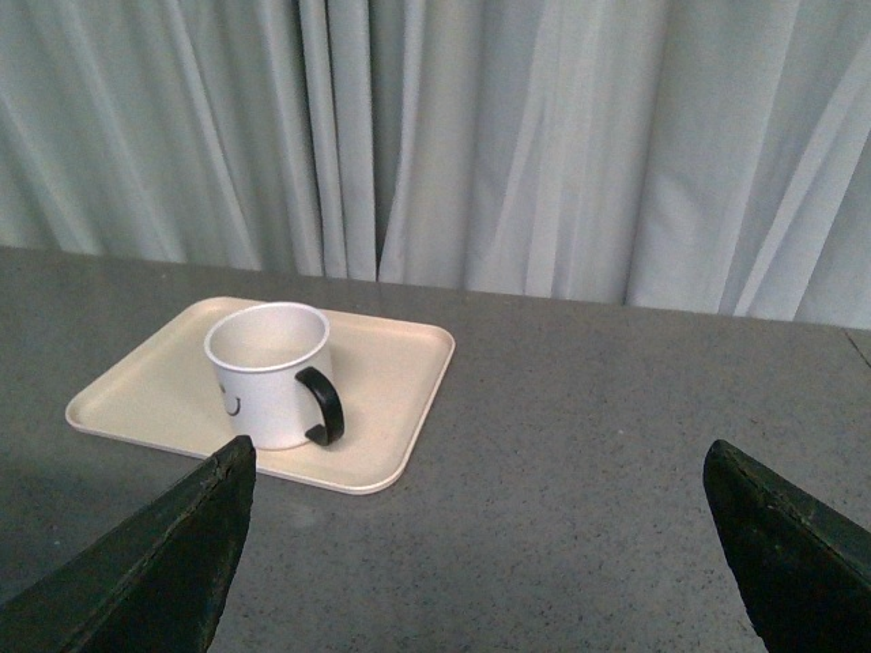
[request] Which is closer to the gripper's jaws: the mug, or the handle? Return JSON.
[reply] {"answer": "handle"}
